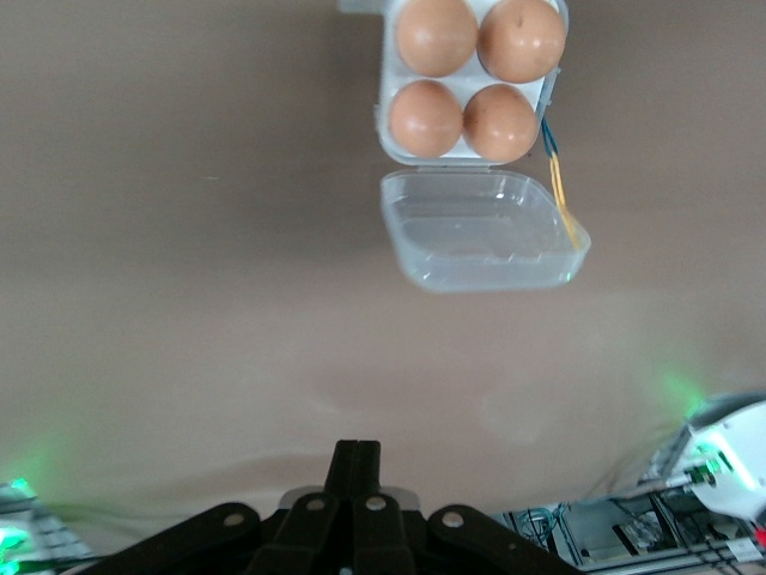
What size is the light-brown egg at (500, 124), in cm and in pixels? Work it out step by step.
Physical size ≈ 4.5 cm
Opposite edges: (473, 97), (526, 150)
Apparent size = √((526 - 473)² + (150 - 97)²) = 75 px
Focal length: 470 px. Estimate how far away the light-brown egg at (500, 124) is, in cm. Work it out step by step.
Depth = focal length · physical size / apparent size = 470 · 4.5 / 75 = 28.2 cm
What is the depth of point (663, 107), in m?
0.338
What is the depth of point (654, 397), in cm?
61.9
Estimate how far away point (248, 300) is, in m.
0.390
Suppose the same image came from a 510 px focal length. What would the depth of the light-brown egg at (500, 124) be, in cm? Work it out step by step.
Depth = focal length · physical size / apparent size = 510 · 4.5 / 75 = 30.6 cm
